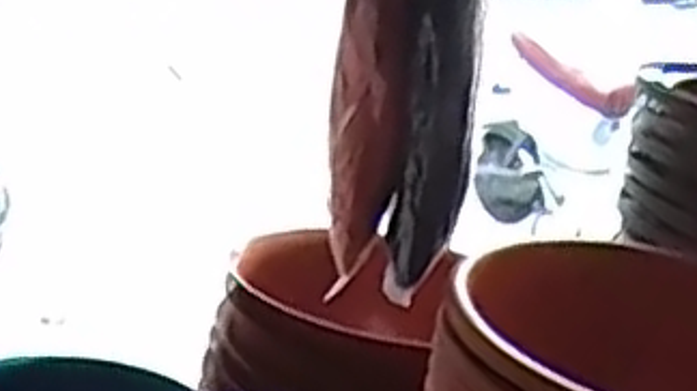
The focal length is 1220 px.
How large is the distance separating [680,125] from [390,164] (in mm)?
272

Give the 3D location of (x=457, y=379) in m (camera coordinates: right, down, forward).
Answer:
(0.069, 0.118, 0.792)

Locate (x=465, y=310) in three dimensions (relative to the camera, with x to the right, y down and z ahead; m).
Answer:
(0.074, 0.073, 0.785)

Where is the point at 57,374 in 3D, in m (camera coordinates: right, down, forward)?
(-0.243, 0.150, 1.007)

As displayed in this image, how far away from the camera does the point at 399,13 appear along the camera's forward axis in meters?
0.82

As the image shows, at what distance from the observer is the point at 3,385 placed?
989 millimetres

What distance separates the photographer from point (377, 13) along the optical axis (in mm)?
820

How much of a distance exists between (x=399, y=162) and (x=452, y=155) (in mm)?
38

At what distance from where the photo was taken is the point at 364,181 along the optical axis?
0.84 m

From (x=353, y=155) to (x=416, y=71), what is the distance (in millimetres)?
73

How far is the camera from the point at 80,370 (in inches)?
39.87

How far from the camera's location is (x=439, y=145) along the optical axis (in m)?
0.84

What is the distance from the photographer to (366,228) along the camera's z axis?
0.86m

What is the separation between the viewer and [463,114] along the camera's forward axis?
843mm

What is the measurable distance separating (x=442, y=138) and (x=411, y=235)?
70 millimetres

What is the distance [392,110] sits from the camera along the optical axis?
83.0 centimetres
